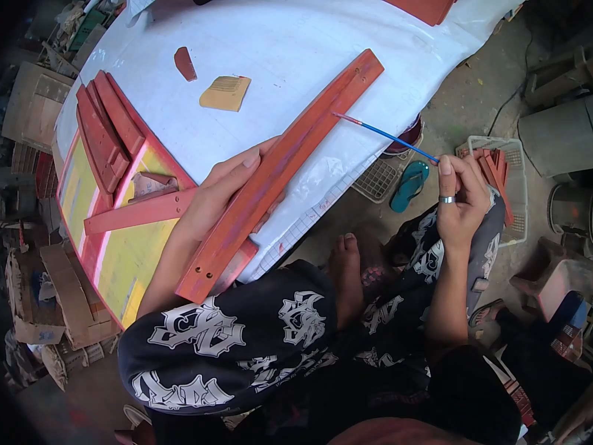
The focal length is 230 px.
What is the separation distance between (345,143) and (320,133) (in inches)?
1.75

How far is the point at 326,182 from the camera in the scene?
275 millimetres

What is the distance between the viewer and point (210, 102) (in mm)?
277

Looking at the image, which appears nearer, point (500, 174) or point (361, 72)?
point (361, 72)

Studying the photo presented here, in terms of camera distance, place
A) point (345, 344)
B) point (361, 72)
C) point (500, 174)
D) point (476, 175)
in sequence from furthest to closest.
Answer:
point (500, 174), point (345, 344), point (361, 72), point (476, 175)

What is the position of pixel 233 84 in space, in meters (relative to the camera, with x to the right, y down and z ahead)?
(-0.093, -0.193, 0.272)

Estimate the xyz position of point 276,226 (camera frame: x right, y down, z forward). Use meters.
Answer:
(-0.025, 0.005, 0.289)

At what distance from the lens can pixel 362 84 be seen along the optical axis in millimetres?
228

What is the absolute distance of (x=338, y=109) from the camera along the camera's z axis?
0.23 metres

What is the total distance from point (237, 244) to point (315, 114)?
16.1cm

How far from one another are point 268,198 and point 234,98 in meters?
0.16

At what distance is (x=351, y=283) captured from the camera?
1.541 feet

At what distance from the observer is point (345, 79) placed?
218mm

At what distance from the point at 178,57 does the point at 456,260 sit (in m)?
0.54

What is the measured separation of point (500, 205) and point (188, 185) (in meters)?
0.54

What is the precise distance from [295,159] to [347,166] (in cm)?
7.1

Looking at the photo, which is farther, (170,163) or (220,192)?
(170,163)

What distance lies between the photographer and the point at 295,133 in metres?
0.22

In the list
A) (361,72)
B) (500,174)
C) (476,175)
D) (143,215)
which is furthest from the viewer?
(500,174)

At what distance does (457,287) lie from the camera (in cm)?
25.8

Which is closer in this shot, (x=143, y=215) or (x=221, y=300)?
(x=221, y=300)

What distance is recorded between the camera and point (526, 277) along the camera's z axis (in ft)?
2.48

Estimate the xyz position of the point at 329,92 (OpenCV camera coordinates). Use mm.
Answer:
(33, -141, 218)
